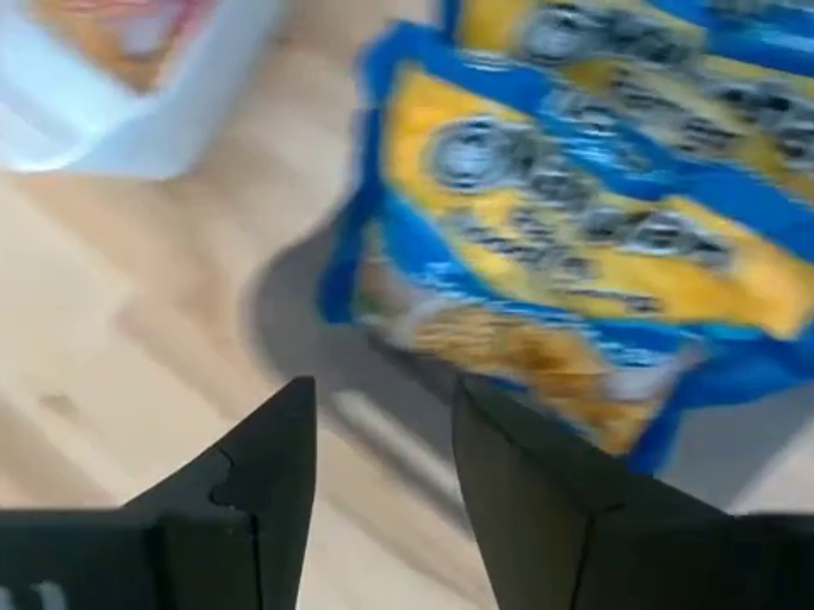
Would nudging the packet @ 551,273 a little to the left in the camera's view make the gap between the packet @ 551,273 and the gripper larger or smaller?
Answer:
smaller
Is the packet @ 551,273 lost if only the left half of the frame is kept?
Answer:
yes
